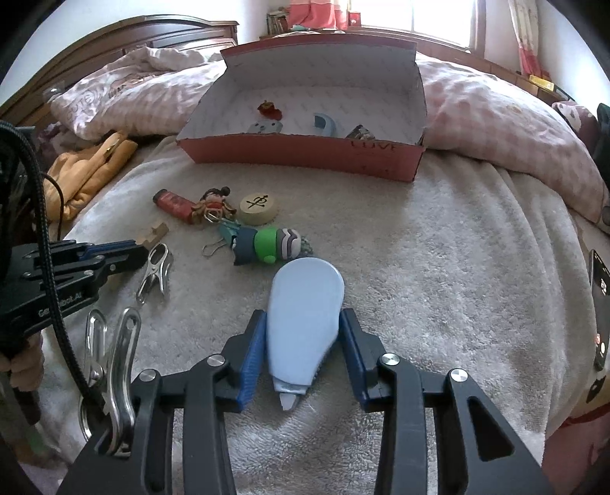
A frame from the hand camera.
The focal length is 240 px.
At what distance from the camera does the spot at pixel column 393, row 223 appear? 6.8 inches
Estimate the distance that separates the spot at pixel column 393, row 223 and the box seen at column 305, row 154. 4.3 inches
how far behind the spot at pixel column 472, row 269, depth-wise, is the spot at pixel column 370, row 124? 3.9 inches
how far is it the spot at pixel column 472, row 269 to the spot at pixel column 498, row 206 3.8 inches
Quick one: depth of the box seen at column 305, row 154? 8.5 inches
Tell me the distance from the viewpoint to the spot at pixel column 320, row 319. 4.4 inches
